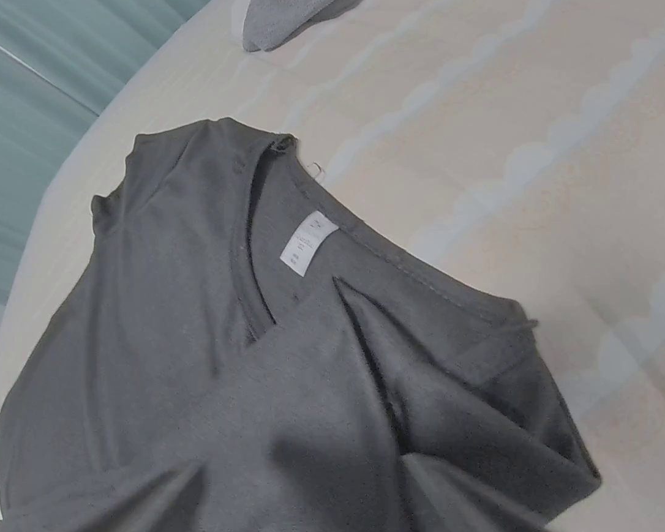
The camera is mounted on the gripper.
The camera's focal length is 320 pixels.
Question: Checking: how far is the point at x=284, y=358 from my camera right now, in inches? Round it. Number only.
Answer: 5

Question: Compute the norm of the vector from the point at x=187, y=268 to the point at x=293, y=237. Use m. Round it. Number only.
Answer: 0.08

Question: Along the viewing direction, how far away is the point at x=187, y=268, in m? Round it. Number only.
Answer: 0.19

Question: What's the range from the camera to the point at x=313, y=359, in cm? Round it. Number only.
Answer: 12

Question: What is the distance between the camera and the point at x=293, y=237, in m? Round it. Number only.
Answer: 0.16

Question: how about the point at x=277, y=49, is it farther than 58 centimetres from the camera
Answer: no

